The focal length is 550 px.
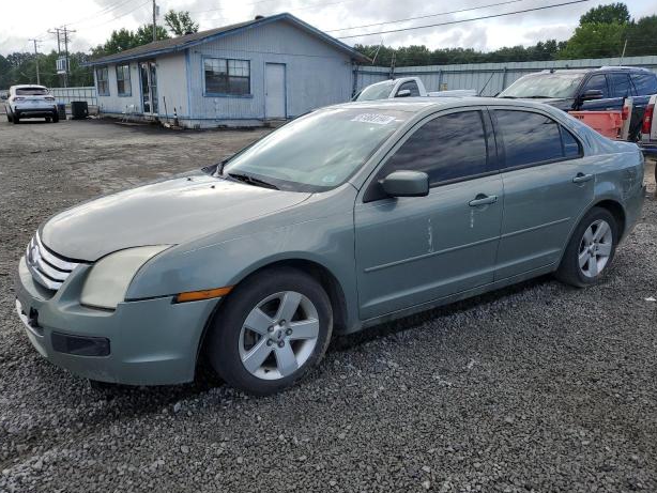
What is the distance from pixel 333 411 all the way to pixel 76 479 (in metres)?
1.24

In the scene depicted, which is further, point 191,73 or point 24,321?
point 191,73

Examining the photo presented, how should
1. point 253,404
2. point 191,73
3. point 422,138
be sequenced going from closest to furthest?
1. point 253,404
2. point 422,138
3. point 191,73

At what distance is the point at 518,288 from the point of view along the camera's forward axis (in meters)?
4.68

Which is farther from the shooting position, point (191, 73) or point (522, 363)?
point (191, 73)

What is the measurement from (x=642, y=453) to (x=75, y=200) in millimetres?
7896

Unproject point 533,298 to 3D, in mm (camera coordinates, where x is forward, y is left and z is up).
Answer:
(4465, -1660, -425)

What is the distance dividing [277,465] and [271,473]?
0.19 ft

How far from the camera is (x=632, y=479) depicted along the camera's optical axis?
240cm

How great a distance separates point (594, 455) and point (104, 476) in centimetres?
222

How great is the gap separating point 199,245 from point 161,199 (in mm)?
747

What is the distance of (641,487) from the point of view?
2355mm

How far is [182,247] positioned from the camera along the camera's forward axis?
2.68m

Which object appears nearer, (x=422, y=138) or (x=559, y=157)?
(x=422, y=138)

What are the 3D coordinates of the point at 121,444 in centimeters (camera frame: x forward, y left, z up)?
(260, 98, -94)

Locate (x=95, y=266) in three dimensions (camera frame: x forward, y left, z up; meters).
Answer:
(2.72, 1.15, -0.10)

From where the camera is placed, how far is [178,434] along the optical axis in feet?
8.80

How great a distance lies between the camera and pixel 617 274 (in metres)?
5.05

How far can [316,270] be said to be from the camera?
3.15m

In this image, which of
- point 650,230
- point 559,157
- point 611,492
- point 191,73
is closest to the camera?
point 611,492

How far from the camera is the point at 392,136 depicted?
3457 millimetres

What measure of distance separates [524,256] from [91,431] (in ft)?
10.2

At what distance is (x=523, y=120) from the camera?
415 centimetres
